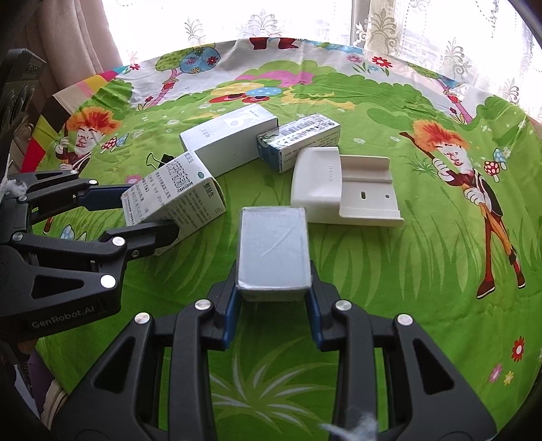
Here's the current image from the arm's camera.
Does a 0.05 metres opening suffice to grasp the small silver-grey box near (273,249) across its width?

Yes.

